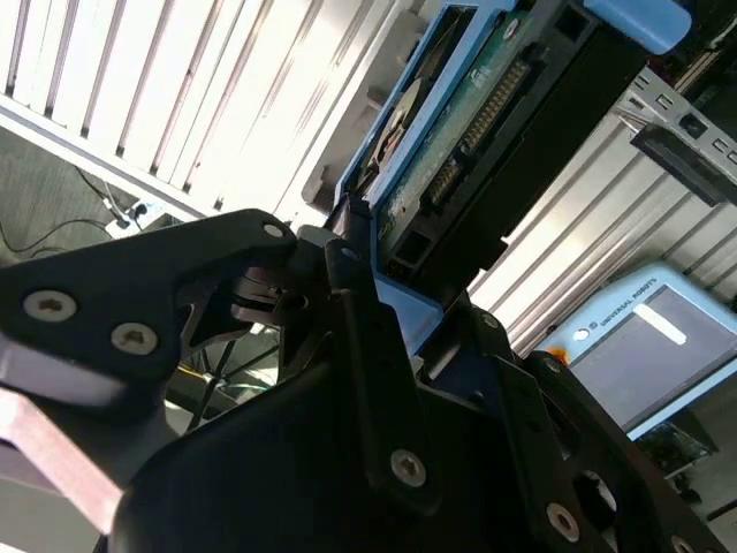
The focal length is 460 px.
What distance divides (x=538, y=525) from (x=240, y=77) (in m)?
0.49

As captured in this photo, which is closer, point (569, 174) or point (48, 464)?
point (48, 464)

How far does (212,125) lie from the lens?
488 millimetres

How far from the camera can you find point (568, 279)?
564mm

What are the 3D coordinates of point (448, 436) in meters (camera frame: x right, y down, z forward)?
(0.015, 0.030, 0.083)

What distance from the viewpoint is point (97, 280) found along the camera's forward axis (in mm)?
73

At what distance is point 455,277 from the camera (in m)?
0.13

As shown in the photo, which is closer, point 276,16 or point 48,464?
point 48,464

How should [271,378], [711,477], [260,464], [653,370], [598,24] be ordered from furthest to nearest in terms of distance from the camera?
[711,477]
[271,378]
[653,370]
[598,24]
[260,464]

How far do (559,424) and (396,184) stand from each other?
8.7cm

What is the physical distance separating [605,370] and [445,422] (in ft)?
1.95

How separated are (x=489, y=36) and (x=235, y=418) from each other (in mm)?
123

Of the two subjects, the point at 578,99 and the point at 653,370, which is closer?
the point at 578,99

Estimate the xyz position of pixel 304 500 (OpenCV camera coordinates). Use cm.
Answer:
(-0.8, 3.0, 6.1)

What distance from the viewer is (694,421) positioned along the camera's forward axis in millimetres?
1764

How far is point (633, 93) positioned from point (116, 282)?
0.32 metres

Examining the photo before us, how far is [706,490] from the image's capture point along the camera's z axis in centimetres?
200.6

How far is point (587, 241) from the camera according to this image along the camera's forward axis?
0.54m

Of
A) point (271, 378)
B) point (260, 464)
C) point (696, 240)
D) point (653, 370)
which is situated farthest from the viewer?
point (271, 378)

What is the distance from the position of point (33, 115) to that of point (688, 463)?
2269 mm

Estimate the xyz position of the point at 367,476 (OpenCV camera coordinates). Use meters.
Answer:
(0.000, 0.027, 0.061)

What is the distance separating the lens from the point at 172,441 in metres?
0.07

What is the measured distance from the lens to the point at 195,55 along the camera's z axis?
453mm
